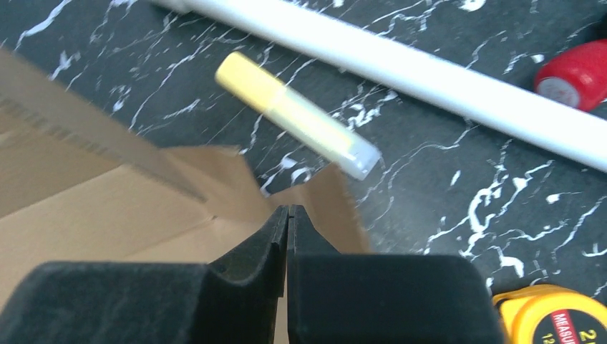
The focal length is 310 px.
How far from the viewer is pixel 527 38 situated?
0.202m

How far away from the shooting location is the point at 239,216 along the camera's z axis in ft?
0.669

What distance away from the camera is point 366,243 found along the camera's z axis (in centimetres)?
19.4

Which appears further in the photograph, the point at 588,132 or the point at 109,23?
the point at 109,23

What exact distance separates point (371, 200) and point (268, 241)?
0.386 feet

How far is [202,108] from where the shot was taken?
0.217 metres

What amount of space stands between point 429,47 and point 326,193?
0.120 meters

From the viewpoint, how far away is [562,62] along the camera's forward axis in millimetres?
173

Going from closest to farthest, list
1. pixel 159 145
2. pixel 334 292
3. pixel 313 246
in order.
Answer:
pixel 334 292 < pixel 313 246 < pixel 159 145

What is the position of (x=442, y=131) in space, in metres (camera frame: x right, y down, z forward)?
(0.090, -0.028, 0.201)

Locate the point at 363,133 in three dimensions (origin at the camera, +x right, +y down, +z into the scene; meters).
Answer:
(0.039, -0.027, 0.205)

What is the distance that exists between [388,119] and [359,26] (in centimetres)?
6.8

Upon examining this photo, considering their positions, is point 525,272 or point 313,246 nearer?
point 313,246

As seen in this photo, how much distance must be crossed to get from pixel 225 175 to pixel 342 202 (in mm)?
77

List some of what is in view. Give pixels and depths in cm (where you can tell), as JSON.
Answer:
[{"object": "yellow marker-like stick", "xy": [297, 115], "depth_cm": 19.6}, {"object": "yellow tape measure", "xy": [551, 315], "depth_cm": 16.5}, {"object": "box", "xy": [93, 208]}, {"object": "white pipe", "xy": [401, 64], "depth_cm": 18.3}]

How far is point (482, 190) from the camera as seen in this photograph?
195 mm

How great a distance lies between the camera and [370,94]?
20.7 cm

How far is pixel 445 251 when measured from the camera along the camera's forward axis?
193mm
